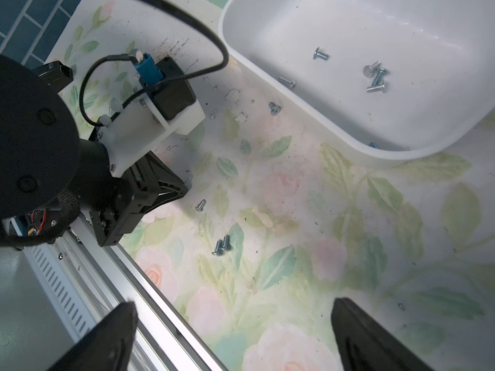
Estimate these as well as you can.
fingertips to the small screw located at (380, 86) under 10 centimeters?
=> no
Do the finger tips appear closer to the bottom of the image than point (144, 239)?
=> yes
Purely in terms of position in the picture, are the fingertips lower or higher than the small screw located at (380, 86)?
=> lower
